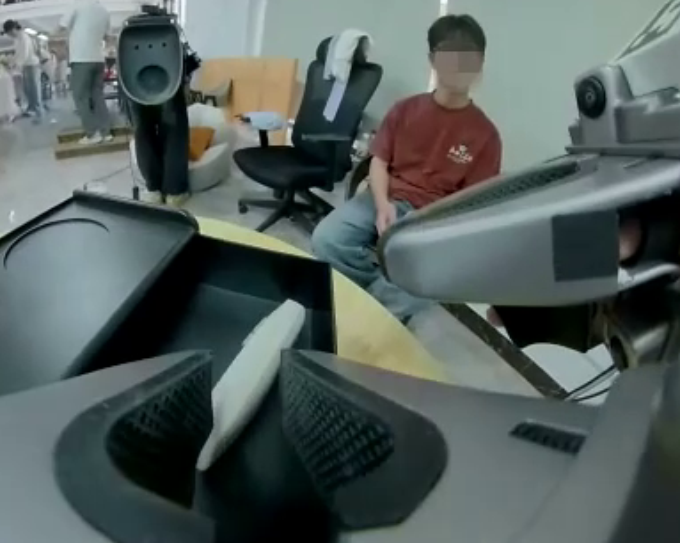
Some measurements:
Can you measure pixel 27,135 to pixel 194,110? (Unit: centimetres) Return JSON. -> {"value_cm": 252.3}
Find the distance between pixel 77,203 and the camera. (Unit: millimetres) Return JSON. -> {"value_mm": 167}
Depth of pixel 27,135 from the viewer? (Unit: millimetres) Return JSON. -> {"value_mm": 1565}
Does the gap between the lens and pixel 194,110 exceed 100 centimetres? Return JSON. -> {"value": true}
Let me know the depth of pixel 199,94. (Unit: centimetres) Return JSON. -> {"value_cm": 240.0}
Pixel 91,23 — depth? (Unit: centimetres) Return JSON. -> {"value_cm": 114.2}
